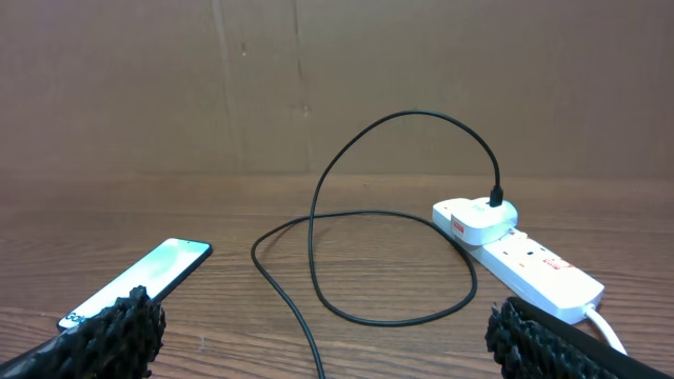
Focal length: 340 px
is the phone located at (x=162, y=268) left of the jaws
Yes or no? yes
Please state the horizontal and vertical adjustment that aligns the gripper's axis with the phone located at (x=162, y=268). It's 20.5 centimetres left and 18.4 centimetres down in the gripper's frame.
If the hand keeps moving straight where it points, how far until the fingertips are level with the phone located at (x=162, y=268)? Around 25.4 centimetres forward.
